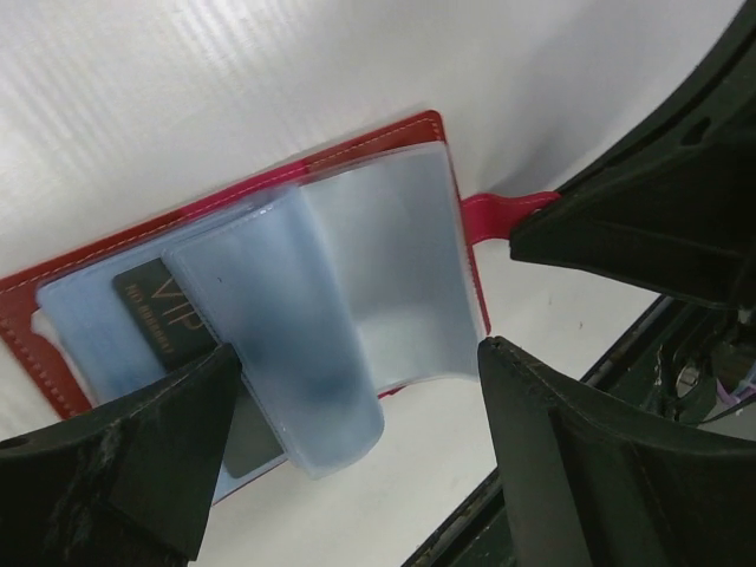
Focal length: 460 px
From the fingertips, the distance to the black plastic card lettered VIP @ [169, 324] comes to 5.9 cm.
